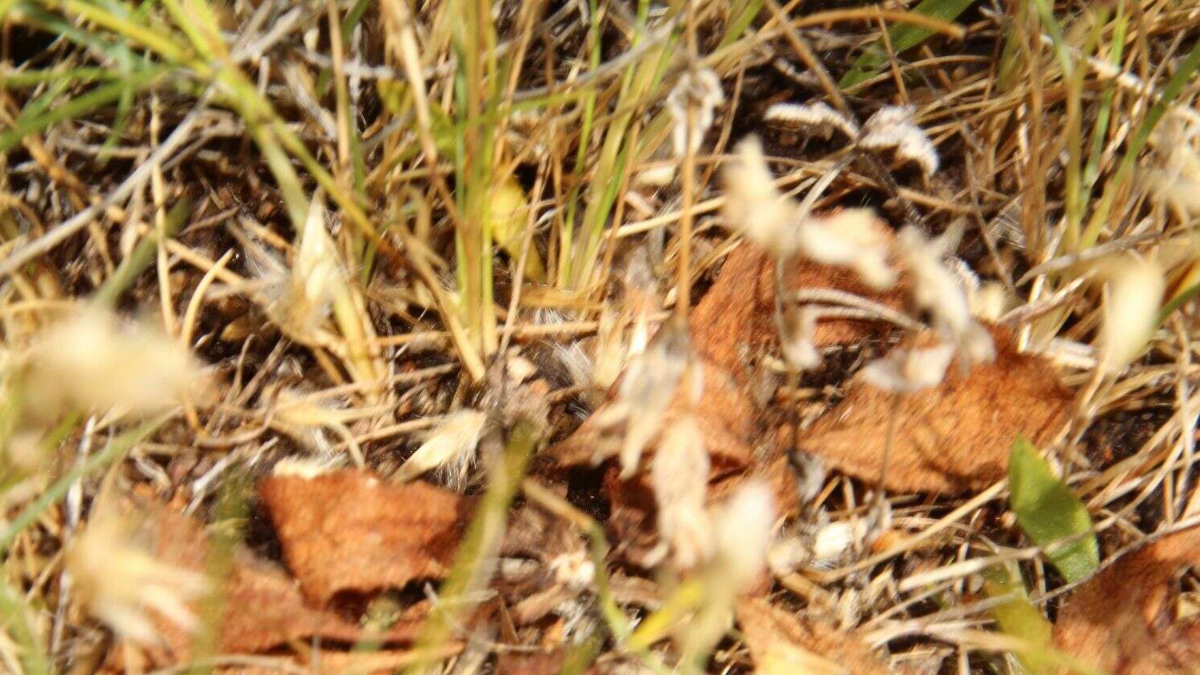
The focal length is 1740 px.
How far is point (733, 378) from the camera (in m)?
0.227
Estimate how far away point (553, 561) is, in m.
0.220
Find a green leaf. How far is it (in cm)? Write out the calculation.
Pixel: (1051, 513)
Opposite edges: (1013, 447), (1088, 577)
Size in the image = √((1088 − 1013)² + (577 − 447)²) = 150 px
True size ≈ 1.9 cm
Depth = focal length × true size / size in the image = 1740 × 1.9 / 150 = 22.0 cm
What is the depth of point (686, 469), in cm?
19.6
